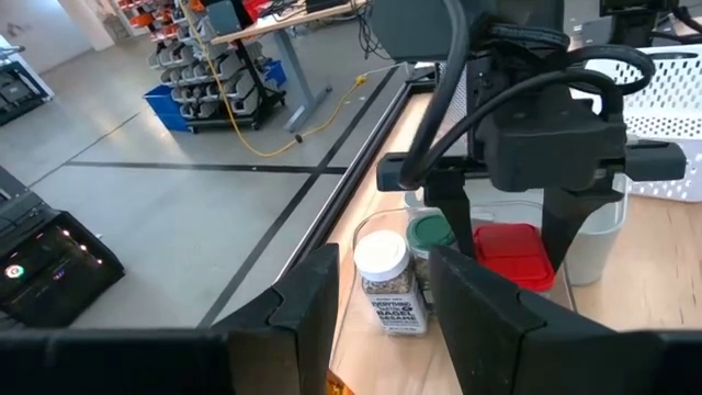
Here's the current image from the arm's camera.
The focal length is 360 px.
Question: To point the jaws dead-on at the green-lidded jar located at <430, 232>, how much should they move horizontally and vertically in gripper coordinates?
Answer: right by 5.2 centimeters, down by 6.9 centimeters

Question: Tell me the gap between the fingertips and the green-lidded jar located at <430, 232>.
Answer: roughly 19.1 centimeters

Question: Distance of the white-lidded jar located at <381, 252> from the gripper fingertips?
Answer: roughly 18.5 centimeters

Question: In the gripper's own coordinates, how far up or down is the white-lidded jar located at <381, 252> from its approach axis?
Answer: down by 8.5 centimeters

